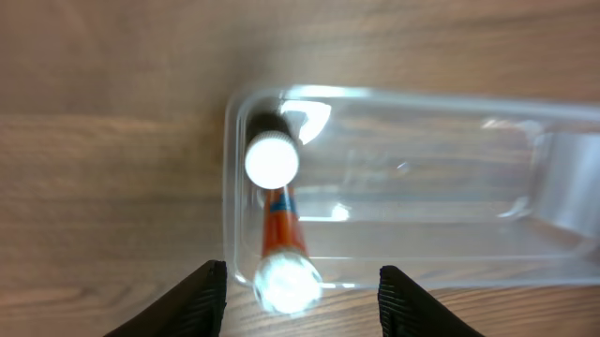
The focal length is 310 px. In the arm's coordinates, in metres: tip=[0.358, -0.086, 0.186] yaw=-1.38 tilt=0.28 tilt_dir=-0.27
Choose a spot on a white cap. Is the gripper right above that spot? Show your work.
White cap: at (272, 153)
Spot straight below the gripper: (274, 163)
Gap right in the picture ≈ -0.006 m
Gap up in the picture ≈ 0.027 m
Picture right, in the arm's axes = (cos(yaw), sin(yaw)) = (cos(-1.38), sin(-1.38)) = (0.190, -0.982)
Picture up, in the arm's axes = (-sin(yaw), cos(yaw)) = (0.982, 0.190)
Move = gap right × picture right + gap up × picture up = -0.006 × (0.190, -0.982) + 0.027 × (0.982, 0.190) = (0.025, 0.011) m
Goal = tip + move = (0.358, -0.086) + (0.025, 0.011) = (0.383, -0.075) m
Distance to move = √(0.025² + 0.011²) = 0.027 m
Lined up (within 0.02 m)? 0.027 ≥ 0.02, so no
